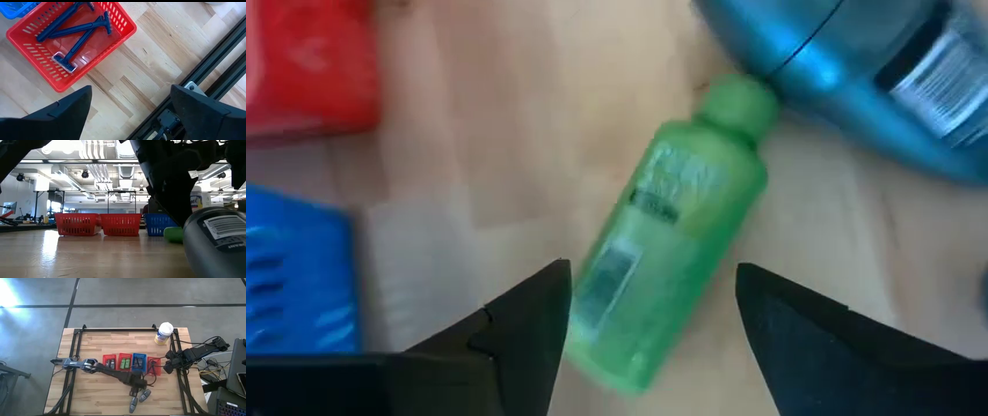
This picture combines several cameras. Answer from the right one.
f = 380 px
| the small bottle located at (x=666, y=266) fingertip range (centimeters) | 1.5 |
